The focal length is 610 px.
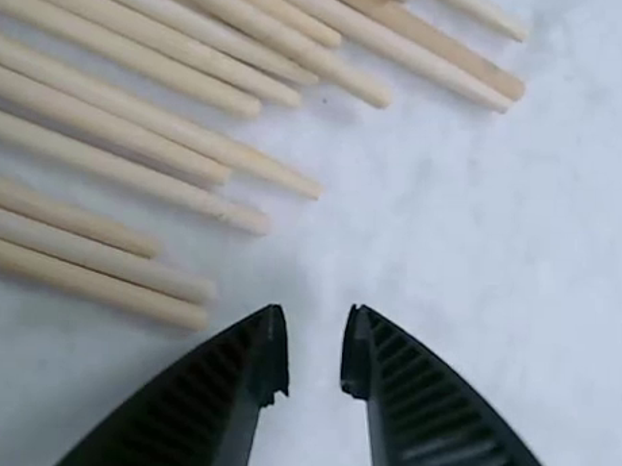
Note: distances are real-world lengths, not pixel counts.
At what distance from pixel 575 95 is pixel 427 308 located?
0.239 feet

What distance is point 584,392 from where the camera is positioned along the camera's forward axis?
0.167 meters

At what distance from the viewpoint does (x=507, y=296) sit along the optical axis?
6.36 inches

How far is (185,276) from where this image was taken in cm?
13.8

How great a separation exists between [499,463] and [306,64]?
0.100 m

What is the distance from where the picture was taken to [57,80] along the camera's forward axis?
0.132 metres

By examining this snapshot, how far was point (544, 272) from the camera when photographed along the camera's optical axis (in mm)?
165

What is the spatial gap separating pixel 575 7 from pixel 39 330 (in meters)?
0.159

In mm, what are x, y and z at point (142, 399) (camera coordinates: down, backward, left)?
(28, -102, 28)

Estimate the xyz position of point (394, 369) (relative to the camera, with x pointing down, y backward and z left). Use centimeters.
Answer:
(2.5, -10.9, -1.5)

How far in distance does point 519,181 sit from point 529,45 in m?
0.037

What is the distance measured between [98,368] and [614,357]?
13.7cm

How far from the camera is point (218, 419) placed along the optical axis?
9.9cm

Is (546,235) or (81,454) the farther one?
(546,235)

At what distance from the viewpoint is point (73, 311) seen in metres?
0.135

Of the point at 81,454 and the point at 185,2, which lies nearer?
the point at 81,454

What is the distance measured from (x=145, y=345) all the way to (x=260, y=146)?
53 millimetres

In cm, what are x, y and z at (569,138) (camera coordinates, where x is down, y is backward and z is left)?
(-2.6, -16.8, -7.2)

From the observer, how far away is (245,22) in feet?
0.466

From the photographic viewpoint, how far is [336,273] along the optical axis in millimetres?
150
